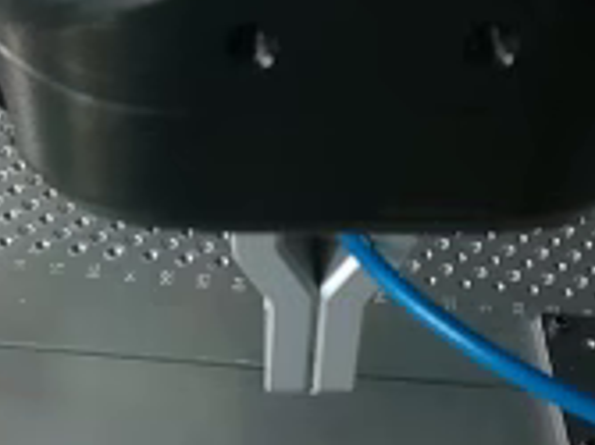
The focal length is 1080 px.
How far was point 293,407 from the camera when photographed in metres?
0.542

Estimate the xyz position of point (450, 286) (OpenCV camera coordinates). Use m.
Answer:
(0.087, 0.037, 0.620)

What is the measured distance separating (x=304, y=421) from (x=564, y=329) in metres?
0.164

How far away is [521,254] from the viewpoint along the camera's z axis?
2.121ft

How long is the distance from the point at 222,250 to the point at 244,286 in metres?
0.028

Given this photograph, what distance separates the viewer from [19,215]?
0.600 meters

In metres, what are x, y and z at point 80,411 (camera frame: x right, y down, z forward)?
(-0.106, 0.092, 0.518)

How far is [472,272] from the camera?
630 millimetres

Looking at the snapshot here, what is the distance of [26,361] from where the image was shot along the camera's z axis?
1.747ft

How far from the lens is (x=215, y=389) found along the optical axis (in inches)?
21.32

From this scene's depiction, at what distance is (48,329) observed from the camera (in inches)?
21.61

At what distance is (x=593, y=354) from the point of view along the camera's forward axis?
598 mm
